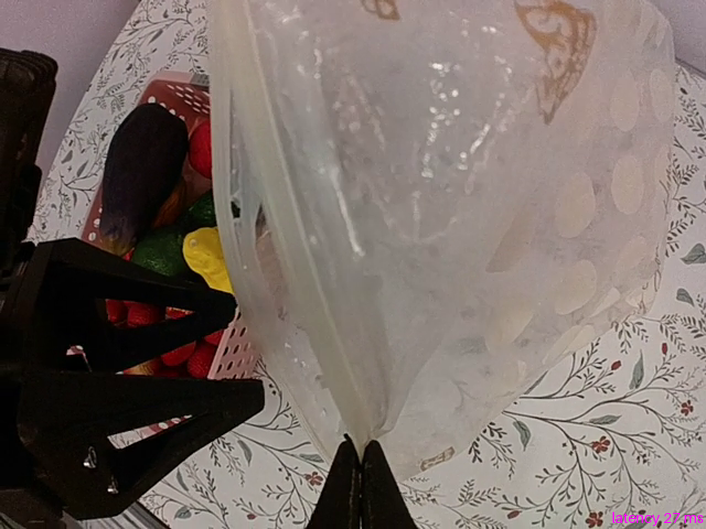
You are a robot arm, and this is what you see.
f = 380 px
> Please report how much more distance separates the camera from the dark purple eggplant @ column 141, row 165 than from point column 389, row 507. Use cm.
The camera's distance to the dark purple eggplant @ column 141, row 165 is greater than its distance to point column 389, row 507 by 21.0 cm.
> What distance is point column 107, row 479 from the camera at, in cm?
The range from the camera to point column 107, row 479 is 9.5 cm.
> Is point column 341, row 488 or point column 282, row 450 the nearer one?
Checking point column 341, row 488 against point column 282, row 450, the one with less depth is point column 341, row 488.
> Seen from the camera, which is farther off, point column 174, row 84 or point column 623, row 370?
Between point column 623, row 370 and point column 174, row 84, the one that lies farther from the camera is point column 174, row 84.
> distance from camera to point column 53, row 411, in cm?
The camera sees point column 53, row 411 at a depth of 7.0 cm.
